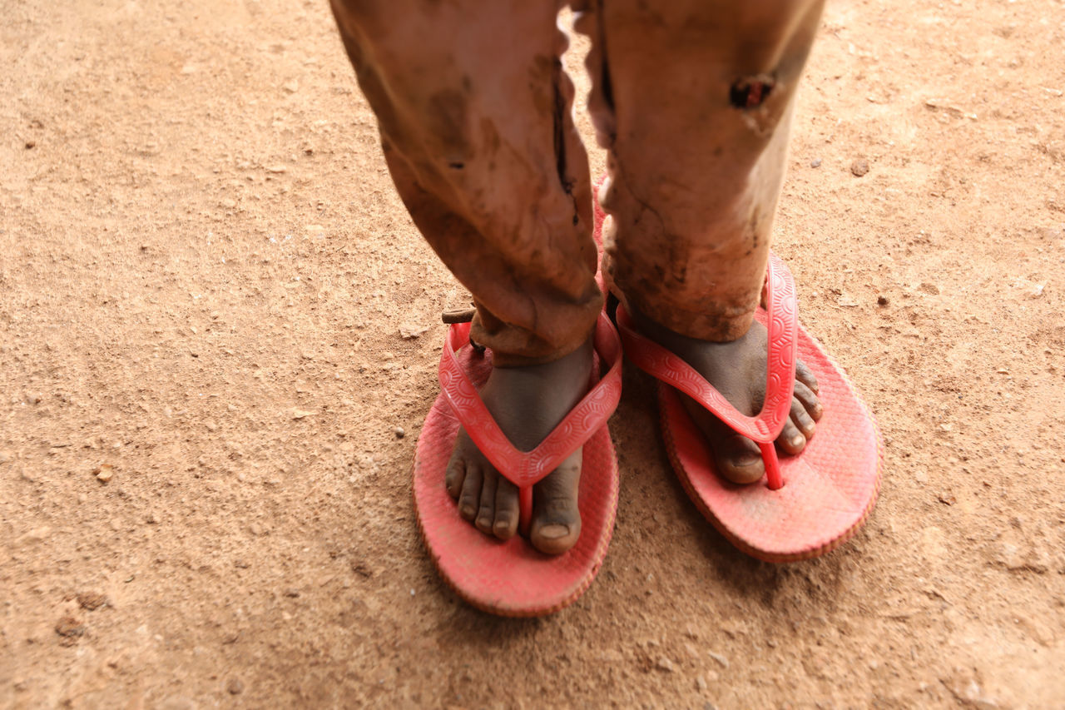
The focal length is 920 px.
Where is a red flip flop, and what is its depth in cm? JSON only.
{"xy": [790, 484], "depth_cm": 44.8}
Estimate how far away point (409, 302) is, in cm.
56.7
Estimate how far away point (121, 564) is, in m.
0.460
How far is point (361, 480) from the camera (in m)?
0.488
